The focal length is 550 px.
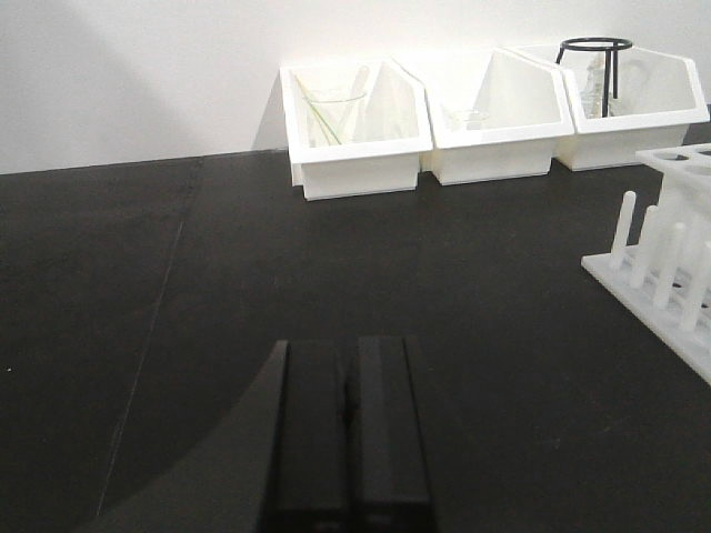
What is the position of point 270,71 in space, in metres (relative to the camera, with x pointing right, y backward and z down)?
(-0.097, -0.750, -0.234)

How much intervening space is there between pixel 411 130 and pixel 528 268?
233 mm

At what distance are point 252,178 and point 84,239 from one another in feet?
0.706

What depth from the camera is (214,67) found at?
73.9 centimetres

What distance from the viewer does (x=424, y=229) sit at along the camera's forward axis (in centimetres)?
53.8

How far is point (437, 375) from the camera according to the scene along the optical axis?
35.6 cm

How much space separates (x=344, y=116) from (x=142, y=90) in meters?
0.278

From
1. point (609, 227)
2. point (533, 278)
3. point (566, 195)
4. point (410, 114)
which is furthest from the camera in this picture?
point (410, 114)

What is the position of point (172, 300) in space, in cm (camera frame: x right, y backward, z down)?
(-14.2, -45.8, 5.1)

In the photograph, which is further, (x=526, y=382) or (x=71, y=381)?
(x=71, y=381)

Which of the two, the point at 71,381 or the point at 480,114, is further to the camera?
the point at 480,114

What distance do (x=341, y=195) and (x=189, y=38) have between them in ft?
1.023

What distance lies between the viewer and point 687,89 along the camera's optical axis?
62.4cm

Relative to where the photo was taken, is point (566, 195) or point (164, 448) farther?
point (566, 195)

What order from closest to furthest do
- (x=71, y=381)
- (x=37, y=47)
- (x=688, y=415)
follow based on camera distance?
(x=688, y=415), (x=71, y=381), (x=37, y=47)

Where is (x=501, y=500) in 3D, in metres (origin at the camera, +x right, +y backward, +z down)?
(0.021, -0.071, 0.034)

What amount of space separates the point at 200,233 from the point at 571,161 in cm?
43.3

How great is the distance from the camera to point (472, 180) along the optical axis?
0.630m

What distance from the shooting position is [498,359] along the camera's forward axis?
36.6 cm

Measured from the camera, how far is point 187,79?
742 mm

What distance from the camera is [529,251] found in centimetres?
48.7

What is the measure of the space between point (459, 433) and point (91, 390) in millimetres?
344

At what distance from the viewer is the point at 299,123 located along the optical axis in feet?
1.957
